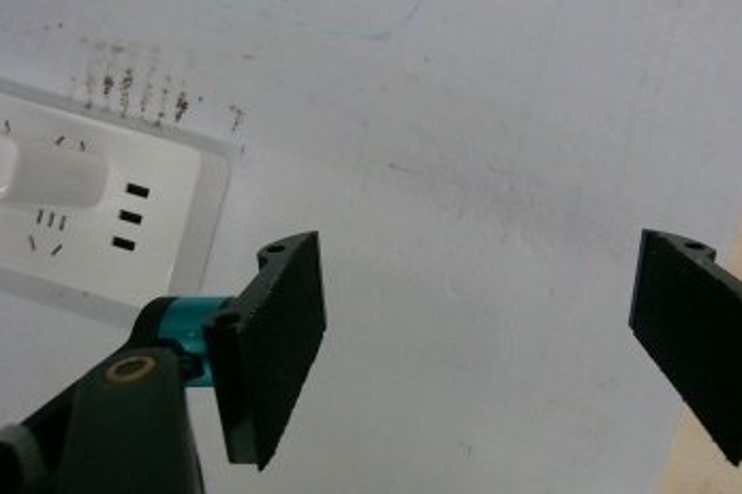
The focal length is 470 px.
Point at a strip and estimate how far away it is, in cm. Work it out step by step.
Pixel: (93, 217)
Opposite edges: (49, 280), (94, 121)
Size in the image = √((94 - 49)² + (280 - 121)²) = 165 px
Real size ≈ 8.4 cm
Depth = focal length · real size / size in the image = 470 · 8.4 / 165 = 23.9 cm
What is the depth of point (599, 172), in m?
0.246
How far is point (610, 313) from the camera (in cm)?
24.5
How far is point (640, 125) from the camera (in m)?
0.244
